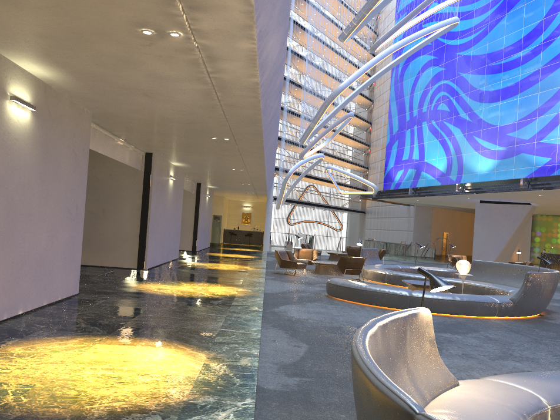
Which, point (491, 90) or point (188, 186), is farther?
point (491, 90)

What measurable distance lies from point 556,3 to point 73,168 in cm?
2637

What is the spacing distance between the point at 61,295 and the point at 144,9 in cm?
586

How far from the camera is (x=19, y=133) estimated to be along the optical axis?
711cm

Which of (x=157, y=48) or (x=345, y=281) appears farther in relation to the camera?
(x=345, y=281)

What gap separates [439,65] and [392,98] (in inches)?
242

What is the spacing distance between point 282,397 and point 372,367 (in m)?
2.75

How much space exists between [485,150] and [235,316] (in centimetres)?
2581

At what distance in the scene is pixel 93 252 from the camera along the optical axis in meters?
15.2

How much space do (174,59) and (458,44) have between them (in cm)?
3146

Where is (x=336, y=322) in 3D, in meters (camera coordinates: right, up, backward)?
(0.94, -1.89, -8.68)

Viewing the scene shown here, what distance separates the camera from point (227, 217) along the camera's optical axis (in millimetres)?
42873

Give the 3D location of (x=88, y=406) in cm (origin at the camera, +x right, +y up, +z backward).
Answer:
(-153, -158, -413)

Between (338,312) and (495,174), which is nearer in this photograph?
(338,312)

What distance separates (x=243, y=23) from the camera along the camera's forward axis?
501 centimetres

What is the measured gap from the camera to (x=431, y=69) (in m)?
36.4

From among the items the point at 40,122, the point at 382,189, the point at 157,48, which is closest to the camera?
the point at 157,48

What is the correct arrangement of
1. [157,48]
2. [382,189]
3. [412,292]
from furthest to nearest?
[382,189], [412,292], [157,48]

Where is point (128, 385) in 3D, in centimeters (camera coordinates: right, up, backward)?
(-138, -160, -472)

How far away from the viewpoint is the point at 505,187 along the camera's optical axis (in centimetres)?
2762

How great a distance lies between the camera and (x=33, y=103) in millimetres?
7473

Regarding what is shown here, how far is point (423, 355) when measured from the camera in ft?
12.7

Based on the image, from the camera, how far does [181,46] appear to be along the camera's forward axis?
19.0 ft
